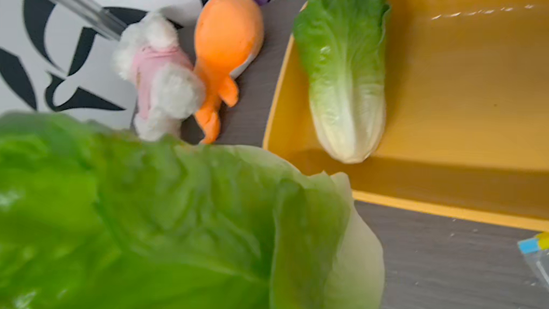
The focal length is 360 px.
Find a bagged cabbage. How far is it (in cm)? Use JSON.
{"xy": [340, 21], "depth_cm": 37.2}
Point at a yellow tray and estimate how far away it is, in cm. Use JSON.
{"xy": [527, 41], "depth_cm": 36.7}
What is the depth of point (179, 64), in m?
0.610
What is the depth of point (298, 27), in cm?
40.7
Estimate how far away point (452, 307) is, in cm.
35.8
